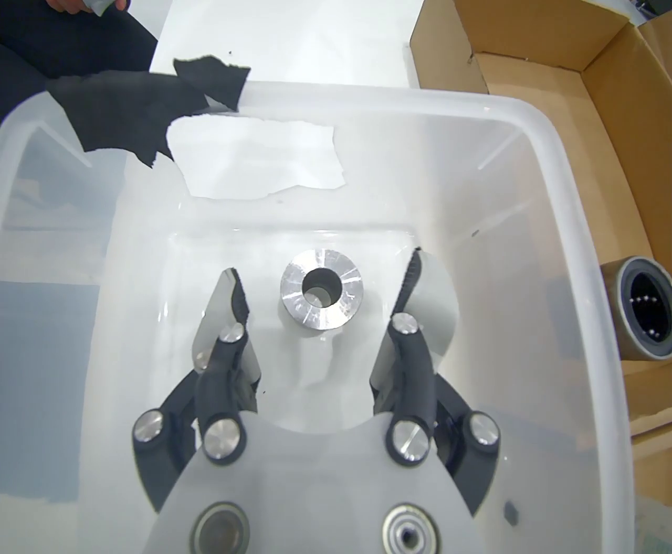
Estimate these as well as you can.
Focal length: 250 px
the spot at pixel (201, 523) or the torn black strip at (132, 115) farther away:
the torn black strip at (132, 115)
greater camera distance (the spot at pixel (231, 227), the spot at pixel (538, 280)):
the spot at pixel (231, 227)
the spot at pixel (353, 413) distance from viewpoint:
15.0cm
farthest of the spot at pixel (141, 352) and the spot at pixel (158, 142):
the spot at pixel (141, 352)
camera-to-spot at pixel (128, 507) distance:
12.7cm
